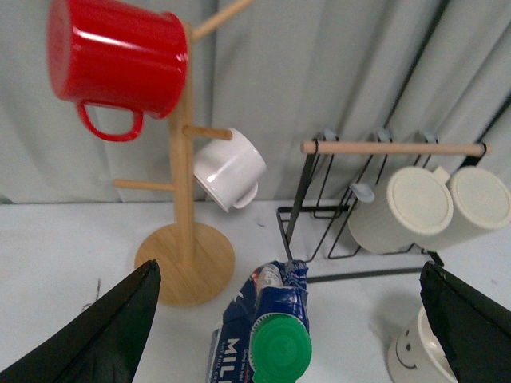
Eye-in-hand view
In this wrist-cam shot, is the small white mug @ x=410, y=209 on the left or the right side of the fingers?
right
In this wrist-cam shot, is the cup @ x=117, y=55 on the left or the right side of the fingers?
left
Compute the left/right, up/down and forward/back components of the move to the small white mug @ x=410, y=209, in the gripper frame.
5.8 in to the right; 4.0 in down; 7.5 in forward
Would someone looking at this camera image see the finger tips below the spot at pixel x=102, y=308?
no
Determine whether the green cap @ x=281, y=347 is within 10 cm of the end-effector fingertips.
yes
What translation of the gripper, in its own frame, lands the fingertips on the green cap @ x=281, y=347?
0.1 in to the right; 2.7 in down; 0.7 in forward
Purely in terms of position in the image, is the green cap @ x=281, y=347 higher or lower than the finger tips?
lower
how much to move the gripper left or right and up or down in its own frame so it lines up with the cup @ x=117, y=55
3.5 in to the left; 1.9 in up
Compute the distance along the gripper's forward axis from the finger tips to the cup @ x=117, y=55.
about 4.9 in
